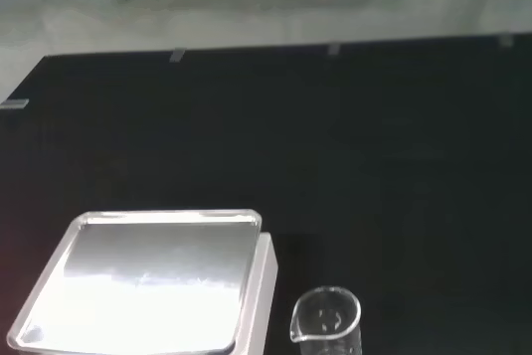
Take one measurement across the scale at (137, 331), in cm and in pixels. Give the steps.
Real size ≈ 20.3 cm
Opposite edges: (14, 323), (266, 323)
Size in the image = 266 - 14 = 252 px
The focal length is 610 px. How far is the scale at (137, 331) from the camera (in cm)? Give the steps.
Distance = focal length * real size / size in the image = 610 * 20.3 / 252 = 49.1 cm
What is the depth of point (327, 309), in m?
0.495
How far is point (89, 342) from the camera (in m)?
0.474
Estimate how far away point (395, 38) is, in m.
1.049
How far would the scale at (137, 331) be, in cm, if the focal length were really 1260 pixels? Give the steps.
Distance = focal length * real size / size in the image = 1260 * 20.3 / 252 = 101.5 cm
